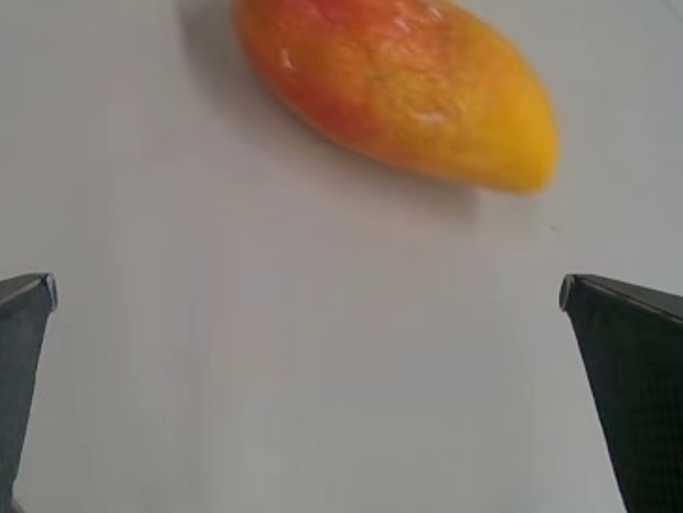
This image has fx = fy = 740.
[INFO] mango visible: yes
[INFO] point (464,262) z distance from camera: 26.8 centimetres
